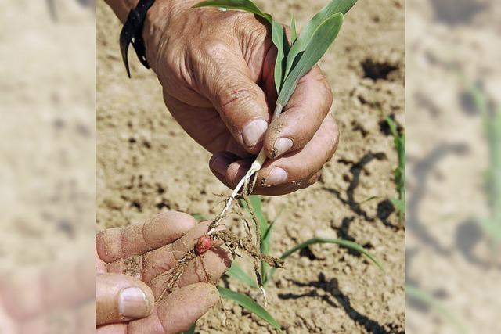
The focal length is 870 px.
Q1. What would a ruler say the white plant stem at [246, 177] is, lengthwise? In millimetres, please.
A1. 97

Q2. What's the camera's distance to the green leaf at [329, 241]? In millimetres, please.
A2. 715

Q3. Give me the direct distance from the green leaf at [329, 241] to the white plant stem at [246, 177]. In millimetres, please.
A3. 170

